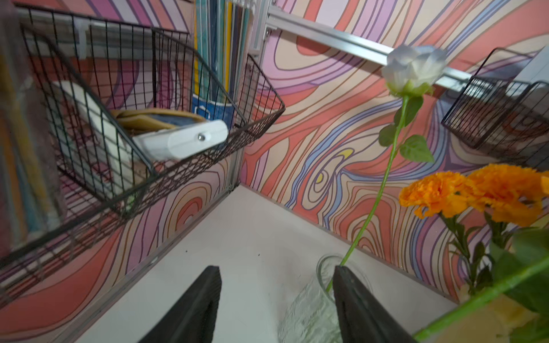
Operator: Estimate the distance between the camera and the point at (179,228). In m, please.
Robot: 0.496m
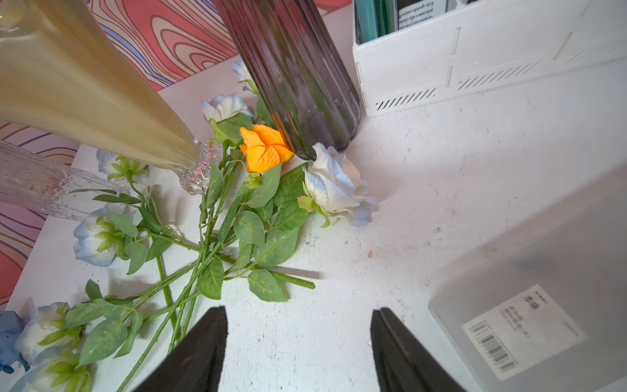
Operator: Estimate the distance between the camera and the point at (512,132). In m, please.
Robot: 0.209m
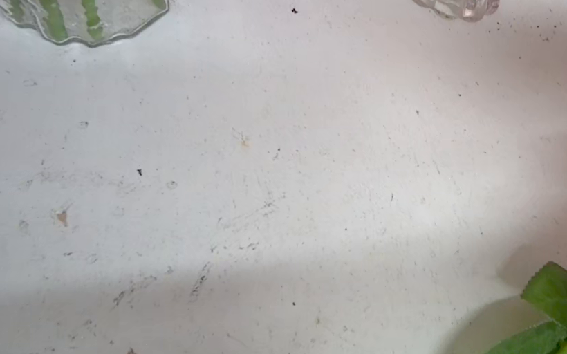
Operator: Estimate the distance between the camera and the point at (285,160). In m, please.
Robot: 0.243m
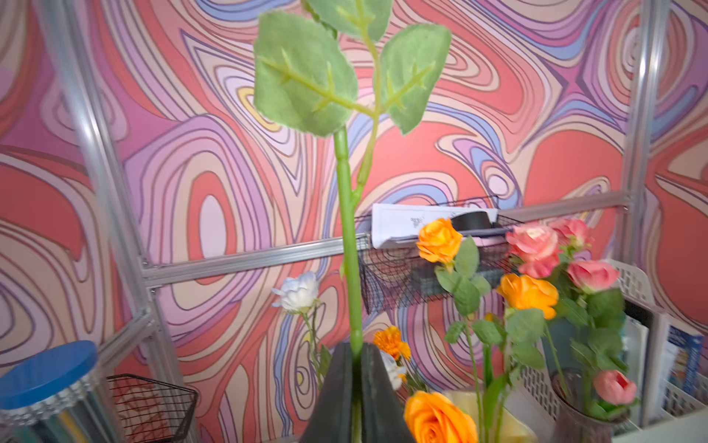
Operator: Estimate the distance between the camera and the point at (207,200). In m, please.
Robot: 0.518m
